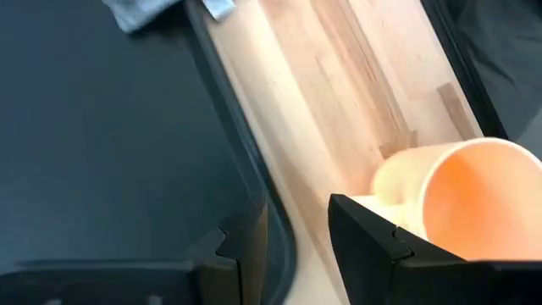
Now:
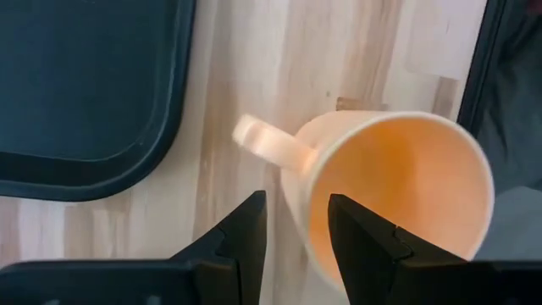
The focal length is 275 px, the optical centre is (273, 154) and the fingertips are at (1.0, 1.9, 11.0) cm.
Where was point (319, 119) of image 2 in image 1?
[384, 170]
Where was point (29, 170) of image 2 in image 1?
out of view
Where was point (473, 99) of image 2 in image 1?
[473, 90]
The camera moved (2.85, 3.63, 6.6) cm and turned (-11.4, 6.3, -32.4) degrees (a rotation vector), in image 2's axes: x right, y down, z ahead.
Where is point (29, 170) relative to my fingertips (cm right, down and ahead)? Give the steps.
In image 1: out of view, so can't triangulate
Estimated depth ≈ 18.2 cm
Right of the camera ≈ -16.4 cm
Down from the camera ≈ 1.1 cm
From the fingertips = (right, down, depth) - fingertips = (-16.4, 1.1, 18.2) - (1.0, 1.9, 11.0) = (-17.4, -0.8, 7.2) cm
Between the fingers? no
